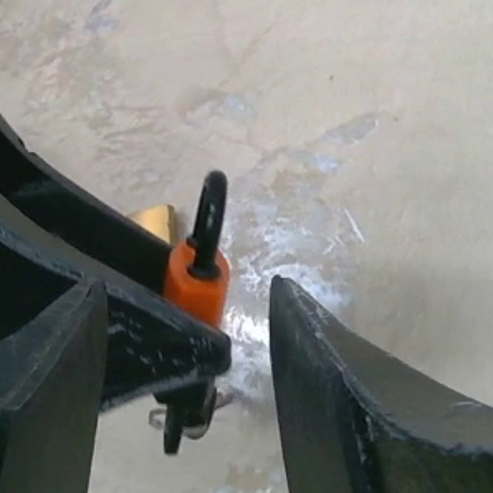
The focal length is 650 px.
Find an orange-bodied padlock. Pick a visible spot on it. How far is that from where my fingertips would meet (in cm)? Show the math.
Where the fingertips would meet: pixel (183, 293), depth ~ 14.9 cm
Orange-bodied padlock: pixel (197, 272), depth ~ 20.0 cm
Ahead = object depth - fingertip depth = 20.0 - 14.9 = 5.1 cm
Right of the fingertips ~ 0.4 cm
Down from the fingertips ~ 0.0 cm
Distance = sqrt(ahead**2 + right**2 + down**2) = sqrt(5.1**2 + 0.4**2 + 0.0**2) = 5.1 cm
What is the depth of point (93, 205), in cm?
22.3
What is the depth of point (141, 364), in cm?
18.9
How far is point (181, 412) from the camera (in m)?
0.210
